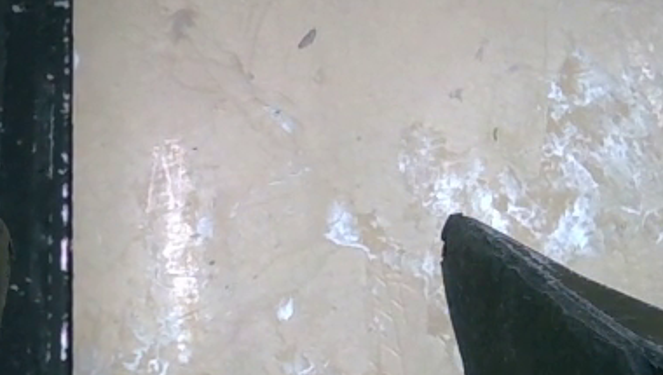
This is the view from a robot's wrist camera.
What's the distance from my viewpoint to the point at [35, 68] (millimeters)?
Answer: roughly 436mm
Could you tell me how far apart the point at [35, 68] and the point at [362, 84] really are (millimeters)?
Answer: roughly 198mm
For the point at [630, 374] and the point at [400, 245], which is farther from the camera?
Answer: the point at [400, 245]
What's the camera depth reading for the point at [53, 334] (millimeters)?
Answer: roughly 366mm
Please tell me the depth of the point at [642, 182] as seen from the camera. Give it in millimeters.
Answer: roughly 355mm
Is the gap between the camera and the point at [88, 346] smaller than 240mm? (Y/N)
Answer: N
